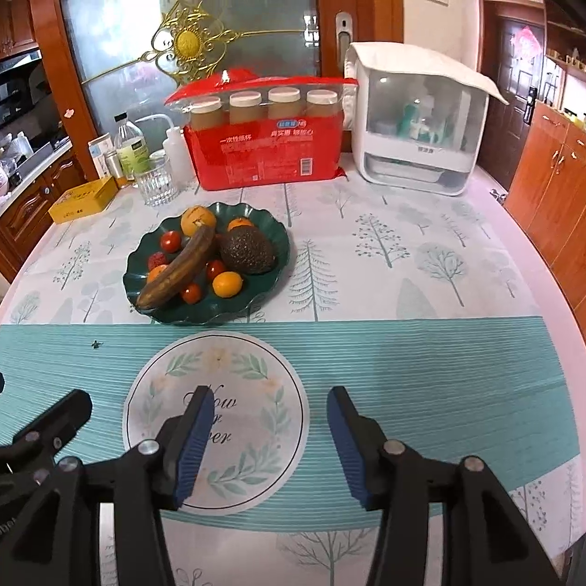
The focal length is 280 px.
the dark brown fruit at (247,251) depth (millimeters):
337
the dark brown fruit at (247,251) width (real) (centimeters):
6.9
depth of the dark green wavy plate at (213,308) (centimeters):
34.1
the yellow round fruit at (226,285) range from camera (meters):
0.336
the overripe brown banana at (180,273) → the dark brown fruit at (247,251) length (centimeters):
8.4
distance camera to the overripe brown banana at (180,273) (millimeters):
315
